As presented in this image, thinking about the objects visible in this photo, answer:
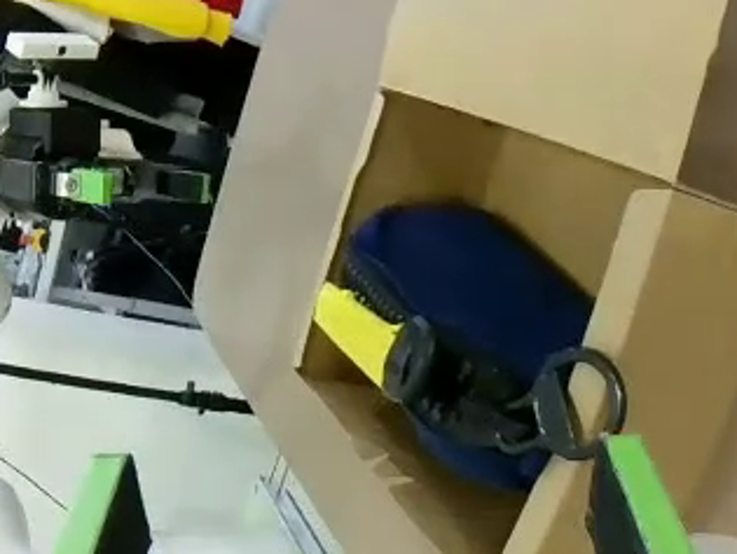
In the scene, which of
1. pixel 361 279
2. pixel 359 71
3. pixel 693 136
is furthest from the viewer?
pixel 359 71

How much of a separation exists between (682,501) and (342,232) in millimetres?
245

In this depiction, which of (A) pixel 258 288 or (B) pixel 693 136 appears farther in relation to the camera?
(A) pixel 258 288

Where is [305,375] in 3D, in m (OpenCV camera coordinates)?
(-0.038, 0.060, 0.510)

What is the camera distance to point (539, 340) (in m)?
0.38

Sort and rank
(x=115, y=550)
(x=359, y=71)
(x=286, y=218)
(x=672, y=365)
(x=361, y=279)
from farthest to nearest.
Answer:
(x=286, y=218), (x=359, y=71), (x=361, y=279), (x=672, y=365), (x=115, y=550)

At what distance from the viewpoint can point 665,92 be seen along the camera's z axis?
0.28 m

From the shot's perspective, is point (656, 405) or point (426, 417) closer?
point (656, 405)

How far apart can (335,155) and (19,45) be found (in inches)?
10.84

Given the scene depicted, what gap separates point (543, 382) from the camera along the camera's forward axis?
307mm

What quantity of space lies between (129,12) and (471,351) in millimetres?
1548

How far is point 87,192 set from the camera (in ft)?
1.93

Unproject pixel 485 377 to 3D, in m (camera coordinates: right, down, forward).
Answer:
(0.045, 0.039, 0.325)

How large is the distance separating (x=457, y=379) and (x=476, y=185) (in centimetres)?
21.0

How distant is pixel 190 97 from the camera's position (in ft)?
6.19

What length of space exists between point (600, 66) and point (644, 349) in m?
0.11

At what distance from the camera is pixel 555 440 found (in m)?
0.30

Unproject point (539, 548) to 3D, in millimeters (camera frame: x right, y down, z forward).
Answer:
(66, 105, 311)

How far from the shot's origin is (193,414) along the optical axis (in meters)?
1.24

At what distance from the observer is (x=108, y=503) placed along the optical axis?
4.87 inches

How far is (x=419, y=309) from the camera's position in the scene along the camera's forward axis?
1.264 ft

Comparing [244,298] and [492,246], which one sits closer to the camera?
[492,246]

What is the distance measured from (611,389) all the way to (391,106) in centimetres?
24.5
